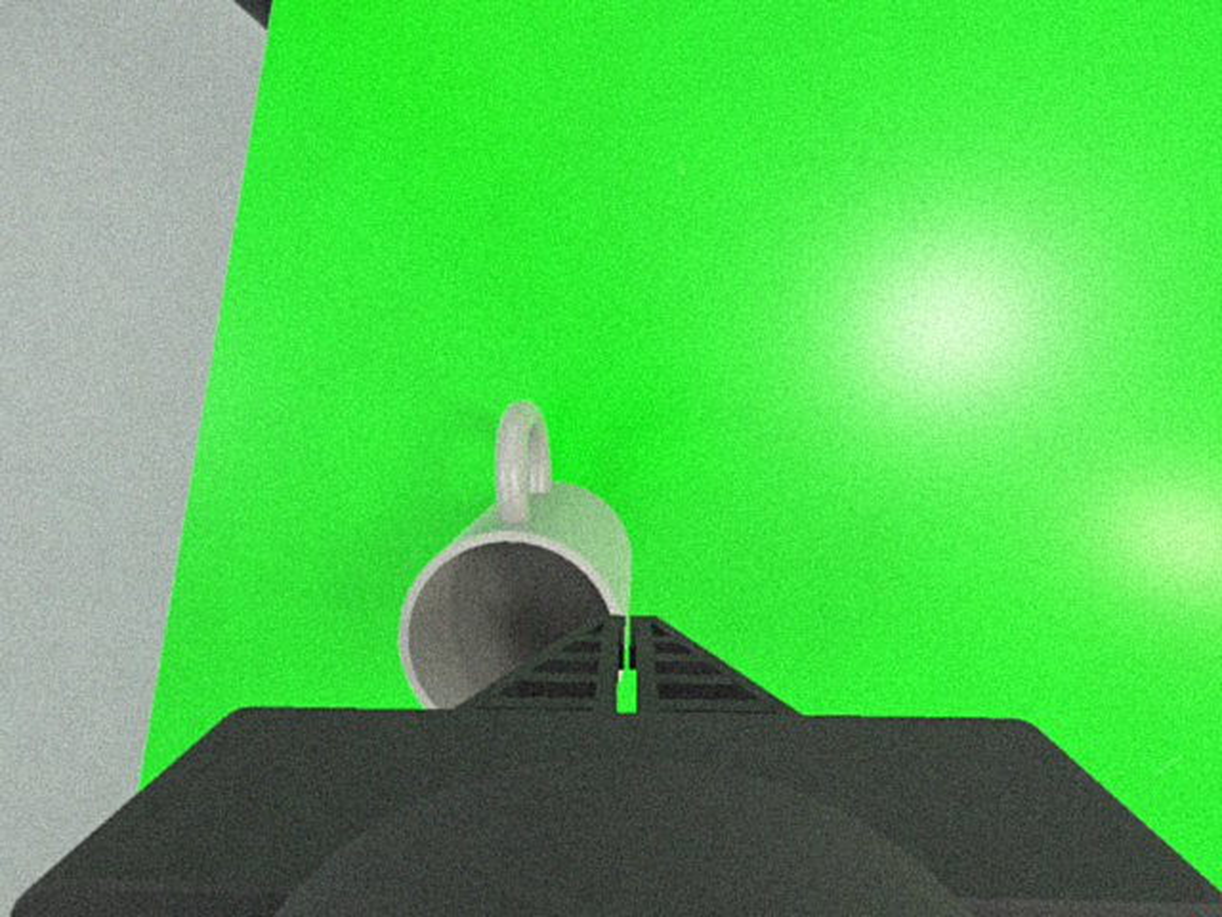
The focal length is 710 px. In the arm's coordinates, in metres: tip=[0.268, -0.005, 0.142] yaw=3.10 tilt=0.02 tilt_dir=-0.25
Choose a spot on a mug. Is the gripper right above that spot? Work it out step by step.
Mug: pixel (512, 579)
Where the gripper would land: (636, 504)
Error right in the image ≈ -0.053 m
Error up in the image ≈ -0.033 m
Image right, in the arm's axes = (cos(yaw), sin(yaw)) = (cos(3.10), sin(3.10)) = (-0.999, 0.042)
Image up, in the arm's axes = (-sin(yaw), cos(yaw)) = (-0.042, -0.999)
Move = error right · image right + error up · image up = -0.053 · (-0.999, 0.042) + (-0.033) · (-0.042, -0.999) = (0.054, 0.031) m
Target = tip + move = (0.268, -0.005) + (0.054, 0.031) = (0.322, 0.026) m
Distance to move = √(0.054² + 0.031²) = 0.062 m
Lined up (within 0.02 m)? 0.062 ≥ 0.02, so no
